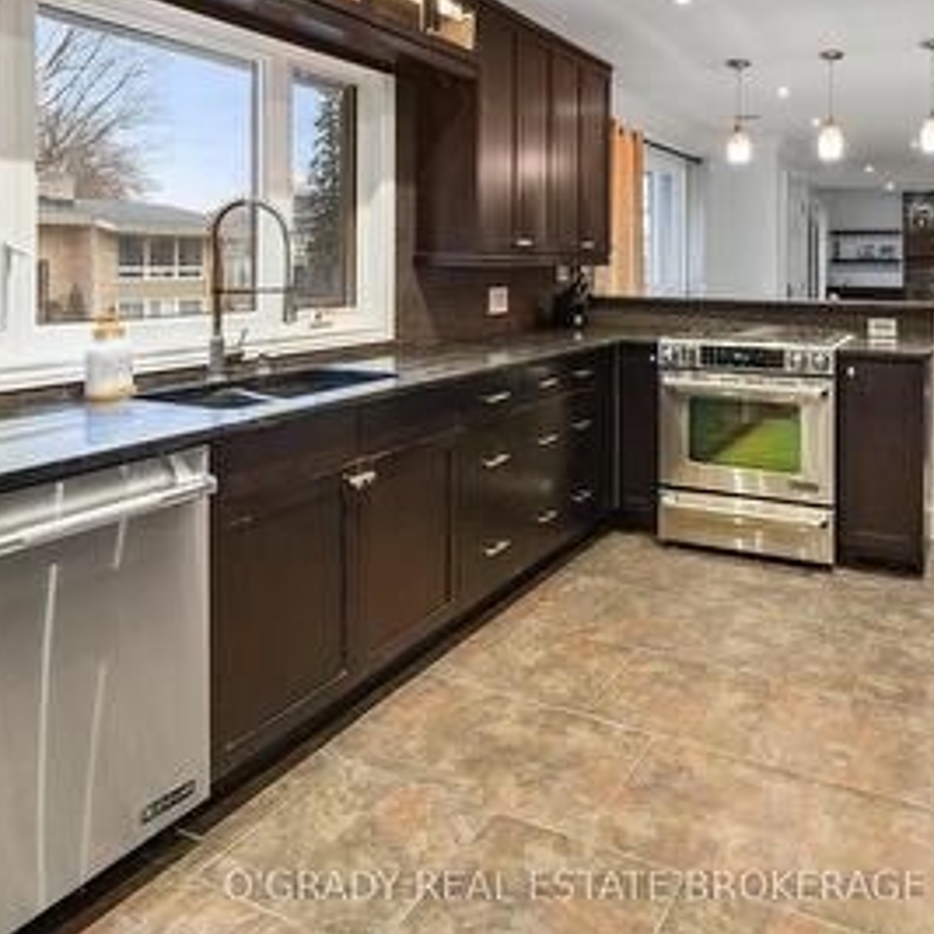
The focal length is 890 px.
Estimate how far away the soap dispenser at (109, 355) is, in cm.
235.7
